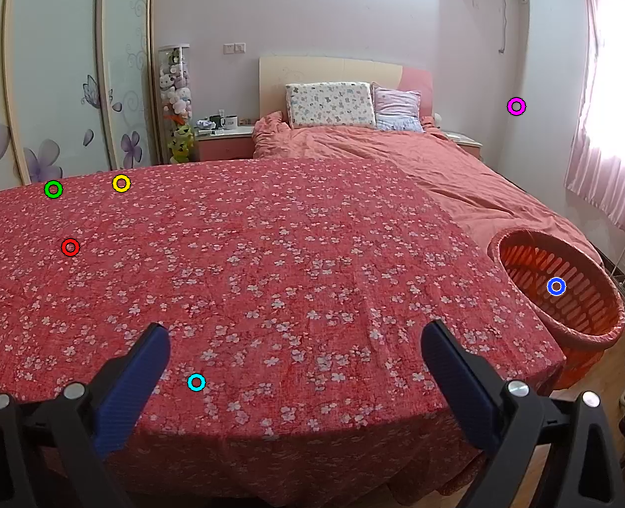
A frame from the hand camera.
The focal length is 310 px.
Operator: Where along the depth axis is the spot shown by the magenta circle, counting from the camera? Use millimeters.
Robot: 2396 millimeters.
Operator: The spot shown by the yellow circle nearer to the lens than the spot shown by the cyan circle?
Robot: No.
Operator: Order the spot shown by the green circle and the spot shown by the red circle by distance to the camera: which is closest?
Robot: The spot shown by the red circle.
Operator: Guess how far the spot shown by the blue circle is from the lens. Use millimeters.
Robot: 452 millimeters.
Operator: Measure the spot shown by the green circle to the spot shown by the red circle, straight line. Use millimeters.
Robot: 346 millimeters.
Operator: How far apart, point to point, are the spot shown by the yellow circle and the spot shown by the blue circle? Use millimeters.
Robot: 895 millimeters.
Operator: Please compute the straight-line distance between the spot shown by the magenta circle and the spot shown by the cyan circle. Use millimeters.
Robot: 3534 millimeters.
